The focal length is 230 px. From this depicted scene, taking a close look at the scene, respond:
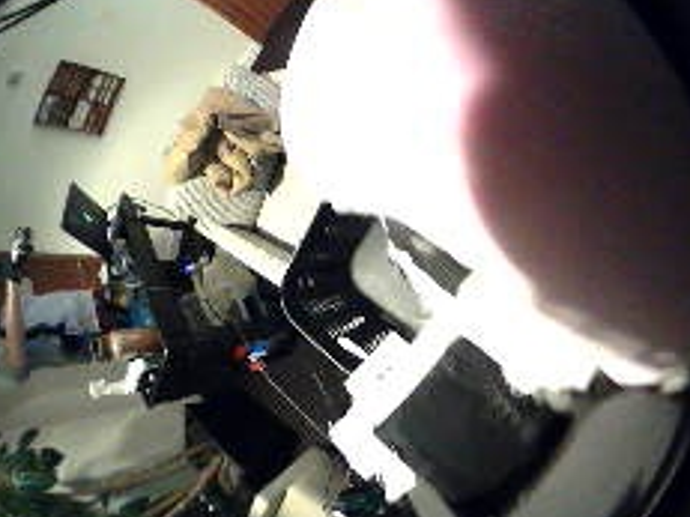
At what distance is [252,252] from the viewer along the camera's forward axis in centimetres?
74.0

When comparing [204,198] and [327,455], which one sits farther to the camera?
[327,455]

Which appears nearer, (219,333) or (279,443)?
(219,333)

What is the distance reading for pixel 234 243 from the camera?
2.576 ft

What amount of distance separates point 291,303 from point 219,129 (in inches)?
28.30

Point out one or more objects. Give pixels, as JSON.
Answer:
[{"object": "plush toy", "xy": [557, 141]}]

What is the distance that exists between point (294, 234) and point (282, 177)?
26.3 cm

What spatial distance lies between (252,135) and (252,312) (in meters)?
0.744

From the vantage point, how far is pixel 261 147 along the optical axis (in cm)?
73.5

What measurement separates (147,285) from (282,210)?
0.585m

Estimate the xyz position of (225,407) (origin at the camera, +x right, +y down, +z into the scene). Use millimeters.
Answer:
(-756, 989, 1158)

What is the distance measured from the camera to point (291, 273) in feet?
0.881

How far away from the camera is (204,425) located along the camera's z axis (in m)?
0.912

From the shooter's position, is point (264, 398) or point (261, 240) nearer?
point (261, 240)

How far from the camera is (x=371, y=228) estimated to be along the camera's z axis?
0.371m

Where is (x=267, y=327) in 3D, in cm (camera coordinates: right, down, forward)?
(-31.6, 28.5, 86.6)

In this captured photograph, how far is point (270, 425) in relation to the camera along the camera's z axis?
1.195m

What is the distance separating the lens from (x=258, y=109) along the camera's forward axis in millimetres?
736
